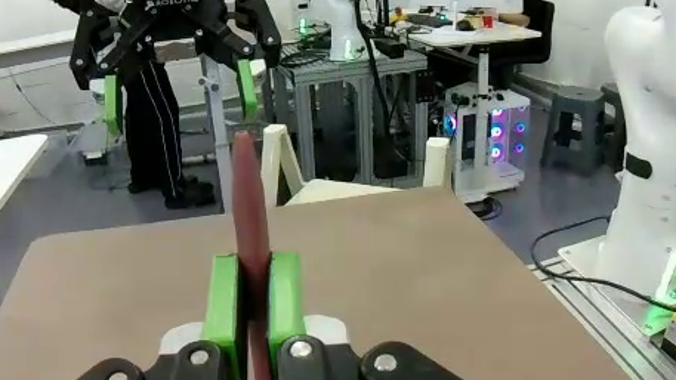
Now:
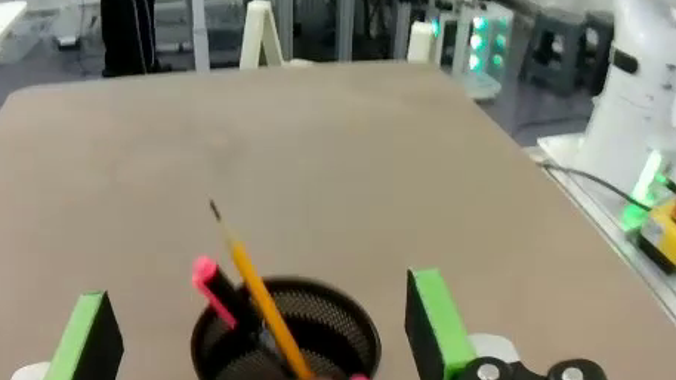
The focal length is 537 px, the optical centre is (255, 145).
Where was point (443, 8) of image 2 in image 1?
[459, 103]
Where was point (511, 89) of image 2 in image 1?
[533, 176]
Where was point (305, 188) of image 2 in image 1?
hidden
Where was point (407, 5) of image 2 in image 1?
[424, 104]
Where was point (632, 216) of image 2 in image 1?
[655, 319]
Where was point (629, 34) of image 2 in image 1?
[640, 137]
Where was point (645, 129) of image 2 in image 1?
[663, 229]
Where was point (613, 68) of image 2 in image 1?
[626, 174]
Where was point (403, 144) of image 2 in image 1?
[416, 284]
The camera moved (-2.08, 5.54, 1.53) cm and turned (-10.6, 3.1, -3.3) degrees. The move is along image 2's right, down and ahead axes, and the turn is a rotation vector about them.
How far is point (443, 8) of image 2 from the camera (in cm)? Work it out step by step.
In image 1: (459, 103)
Lens distortion: too large to triangulate
Depth ≈ 245.3 cm
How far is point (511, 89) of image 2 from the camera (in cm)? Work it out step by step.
In image 1: (533, 176)
Lens distortion: too large to triangulate
Depth ≈ 283.0 cm
